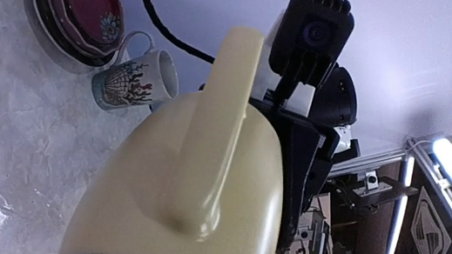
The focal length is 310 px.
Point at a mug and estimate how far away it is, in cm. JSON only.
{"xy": [145, 80], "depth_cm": 50.1}
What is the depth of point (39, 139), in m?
0.384
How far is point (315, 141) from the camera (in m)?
0.160
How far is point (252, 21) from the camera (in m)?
0.705
